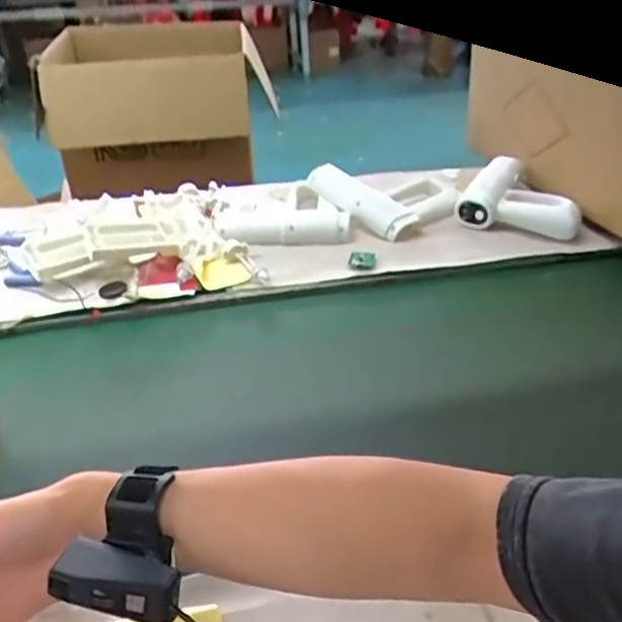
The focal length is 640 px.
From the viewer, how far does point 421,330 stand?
2.951ft

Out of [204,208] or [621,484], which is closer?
[621,484]

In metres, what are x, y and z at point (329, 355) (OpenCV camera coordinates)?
(0.026, 0.062, 0.902)

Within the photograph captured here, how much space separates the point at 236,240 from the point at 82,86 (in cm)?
75.4

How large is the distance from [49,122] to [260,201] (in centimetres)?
73.3

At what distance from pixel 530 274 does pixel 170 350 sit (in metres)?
0.513

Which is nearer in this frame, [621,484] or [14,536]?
[621,484]

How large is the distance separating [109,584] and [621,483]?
27.7 cm

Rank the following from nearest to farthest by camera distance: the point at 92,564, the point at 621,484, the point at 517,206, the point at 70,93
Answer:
the point at 621,484 < the point at 92,564 < the point at 517,206 < the point at 70,93

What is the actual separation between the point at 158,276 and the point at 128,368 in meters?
0.196

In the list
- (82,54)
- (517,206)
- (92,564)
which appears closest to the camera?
(92,564)

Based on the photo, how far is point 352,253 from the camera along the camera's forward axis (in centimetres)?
93.4

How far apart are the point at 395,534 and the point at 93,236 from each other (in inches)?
26.05

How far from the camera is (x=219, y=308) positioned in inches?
33.22

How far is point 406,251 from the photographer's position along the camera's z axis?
943 millimetres

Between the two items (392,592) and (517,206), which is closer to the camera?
(392,592)

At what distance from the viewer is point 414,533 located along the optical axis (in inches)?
13.84

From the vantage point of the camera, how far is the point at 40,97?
1.471 m

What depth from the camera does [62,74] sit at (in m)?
1.424

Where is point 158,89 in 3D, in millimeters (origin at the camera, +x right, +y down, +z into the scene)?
(-340, -493, 1435)

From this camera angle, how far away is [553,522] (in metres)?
0.317

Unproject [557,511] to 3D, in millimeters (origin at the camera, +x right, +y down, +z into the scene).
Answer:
(123, 100, 322)

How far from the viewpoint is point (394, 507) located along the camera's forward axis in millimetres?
355
